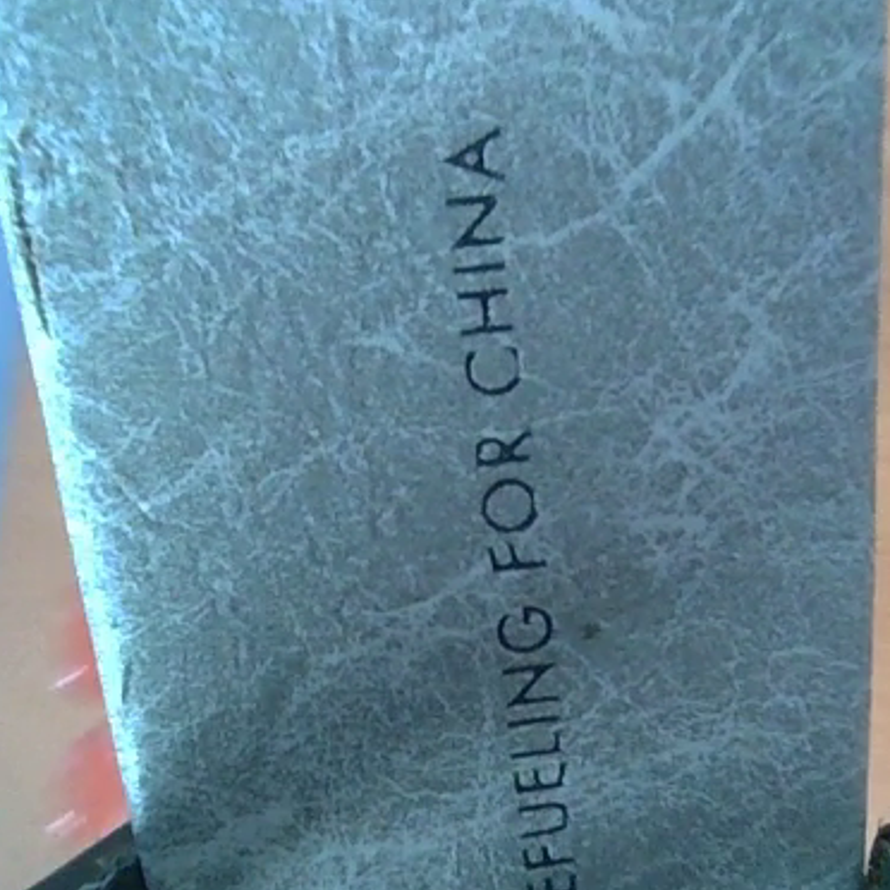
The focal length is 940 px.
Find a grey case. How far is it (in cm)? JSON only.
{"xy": [448, 288], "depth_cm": 6.5}
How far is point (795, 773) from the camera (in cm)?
7.9
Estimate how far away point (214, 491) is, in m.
0.068
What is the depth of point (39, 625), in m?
0.607
